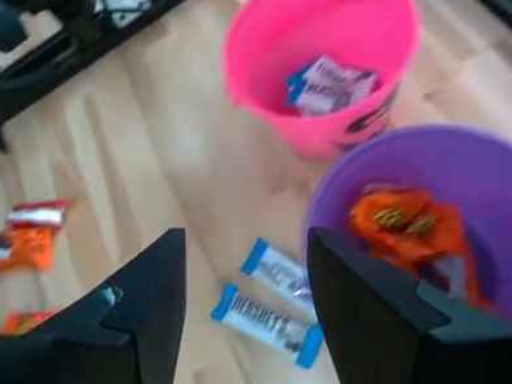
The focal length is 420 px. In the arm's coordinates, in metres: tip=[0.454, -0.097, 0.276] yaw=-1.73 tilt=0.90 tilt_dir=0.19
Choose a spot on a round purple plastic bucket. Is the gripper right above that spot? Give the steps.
Round purple plastic bucket: at (480, 175)
Where the gripper would land: (365, 346)
Error right in the image ≈ 0.095 m
Error up in the image ≈ 0.094 m
Image right, in the arm's axes = (cos(yaw), sin(yaw)) = (cos(-1.73), sin(-1.73)) = (-0.159, -0.987)
Image up, in the arm's axes = (-sin(yaw), cos(yaw)) = (0.987, -0.159)
Move = error right * image right + error up * image up = 0.095 * (-0.159, -0.987) + 0.094 * (0.987, -0.159) = (0.078, -0.109) m
New position = tip + move = (0.454, -0.097) + (0.078, -0.109) = (0.532, -0.206) m
Length of the move = sqrt(0.078^2 + (-0.109)^2) = 0.134 m
Lined up (within 0.02 m)? 0.134 >= 0.02, so no
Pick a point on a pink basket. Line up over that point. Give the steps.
Pink basket: at (336, 12)
Where the gripper would land: (365, 346)
Error right in the image ≈ 0.025 m (measured in the arm's xy plane; from this camera angle, the point appears left of the landing spot)
Error up in the image ≈ 0.269 m
Image right, in the arm's axes = (cos(yaw), sin(yaw)) = (cos(-1.73), sin(-1.73)) = (-0.159, -0.987)
Image up, in the arm's axes = (-sin(yaw), cos(yaw)) = (0.987, -0.159)
Move = error right * image right + error up * image up = 0.025 * (-0.159, -0.987) + 0.269 * (0.987, -0.159) = (0.262, -0.067) m
New position = tip + move = (0.454, -0.097) + (0.262, -0.067) = (0.716, -0.164) m
Length of the move = sqrt(0.262^2 + (-0.067)^2) = 0.270 m
Lined up before moving (within 0.02 m)? 0.270 >= 0.02, so no
